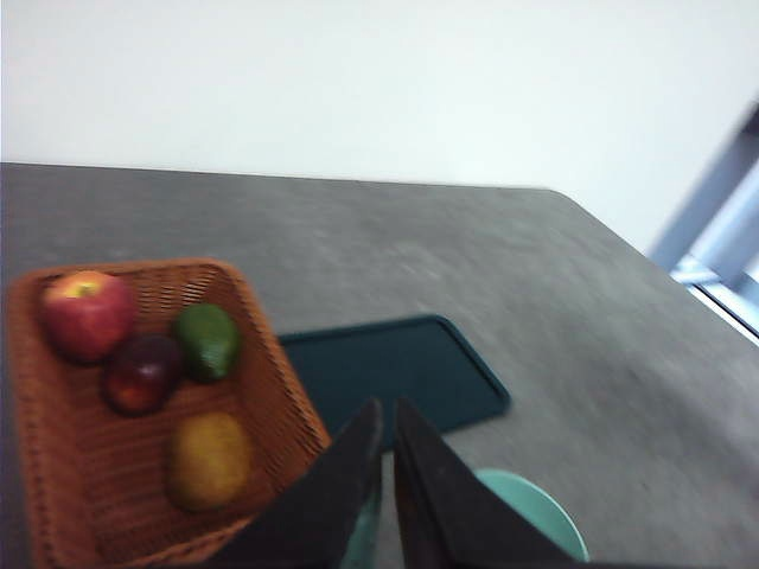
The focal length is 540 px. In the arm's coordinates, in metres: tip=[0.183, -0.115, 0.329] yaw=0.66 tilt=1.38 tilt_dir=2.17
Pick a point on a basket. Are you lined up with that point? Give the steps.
Basket: pixel (273, 390)
Spot straight below the gripper: below the image
Gap right in the image ≈ -0.031 m
Gap up in the image ≈ 0.252 m
Image right, in the arm's axes = (cos(yaw), sin(yaw)) = (cos(0.66), sin(0.66)) = (0.790, 0.613)
Image up, in the arm's axes = (-sin(yaw), cos(yaw)) = (-0.613, 0.790)
Move = gap right * image right + gap up * image up = -0.031 * (0.790, 0.613) + 0.252 * (-0.613, 0.790) = (-0.179, 0.180) m
Target = tip + move = (0.183, -0.115) + (-0.179, 0.180) = (0.004, 0.065) m
Distance to move = sqrt((-0.179)^2 + 0.180^2) = 0.254 m
Lined up (within 0.02 m)? 0.254 >= 0.02, so no
